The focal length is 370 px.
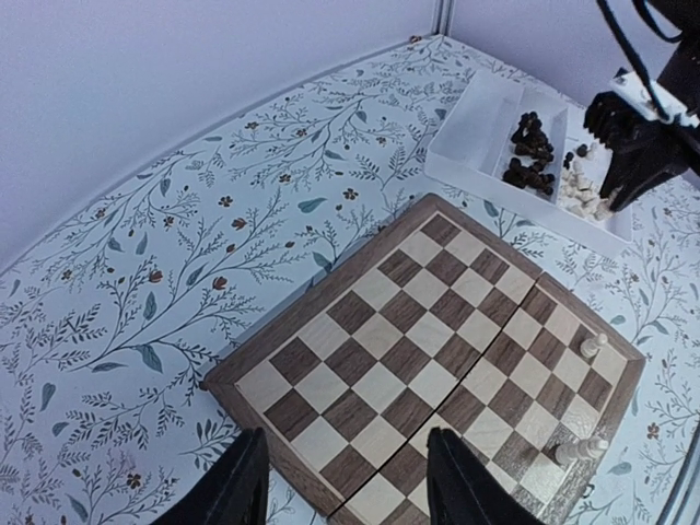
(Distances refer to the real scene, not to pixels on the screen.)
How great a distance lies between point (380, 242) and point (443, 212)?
3.00 inches

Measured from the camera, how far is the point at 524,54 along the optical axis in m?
0.629

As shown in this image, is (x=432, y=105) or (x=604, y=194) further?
(x=432, y=105)

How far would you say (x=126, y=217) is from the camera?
1.298 ft

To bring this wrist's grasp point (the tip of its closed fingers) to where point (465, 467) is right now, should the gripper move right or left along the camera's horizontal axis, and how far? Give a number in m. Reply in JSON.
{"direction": "right", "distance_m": 0.026}

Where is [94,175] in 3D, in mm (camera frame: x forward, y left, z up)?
(419, 342, 111)

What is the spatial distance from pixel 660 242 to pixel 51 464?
0.742m

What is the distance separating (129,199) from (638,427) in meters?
0.620

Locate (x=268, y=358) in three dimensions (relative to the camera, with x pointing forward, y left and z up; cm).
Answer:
(28.1, 6.1, -7.9)

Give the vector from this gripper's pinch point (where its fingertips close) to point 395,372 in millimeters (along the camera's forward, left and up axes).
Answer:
(181, -37, -36)

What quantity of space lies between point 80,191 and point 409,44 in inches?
25.65

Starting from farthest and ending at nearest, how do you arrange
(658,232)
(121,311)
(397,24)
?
(397,24)
(658,232)
(121,311)

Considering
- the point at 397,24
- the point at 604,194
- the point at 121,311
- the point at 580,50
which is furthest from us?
the point at 397,24

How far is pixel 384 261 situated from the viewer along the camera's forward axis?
33.2 centimetres

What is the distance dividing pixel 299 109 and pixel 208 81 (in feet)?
0.458

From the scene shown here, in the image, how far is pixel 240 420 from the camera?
25.2 cm

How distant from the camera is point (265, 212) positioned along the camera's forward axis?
1.302 ft

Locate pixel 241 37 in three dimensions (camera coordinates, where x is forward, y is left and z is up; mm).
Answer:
(454, 150, 312)

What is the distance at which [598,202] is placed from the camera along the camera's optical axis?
394 millimetres

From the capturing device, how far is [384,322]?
0.299 metres

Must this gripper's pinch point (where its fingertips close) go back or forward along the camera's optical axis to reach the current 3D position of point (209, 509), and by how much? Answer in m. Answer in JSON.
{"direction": "back", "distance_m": 0.038}

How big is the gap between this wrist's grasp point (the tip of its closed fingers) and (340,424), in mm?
173

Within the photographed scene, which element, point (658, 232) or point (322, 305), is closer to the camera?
point (322, 305)

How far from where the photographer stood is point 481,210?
0.401 m

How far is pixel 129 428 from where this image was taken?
0.263 meters

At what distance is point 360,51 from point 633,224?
1.804 ft

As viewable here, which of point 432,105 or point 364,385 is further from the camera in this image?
point 432,105
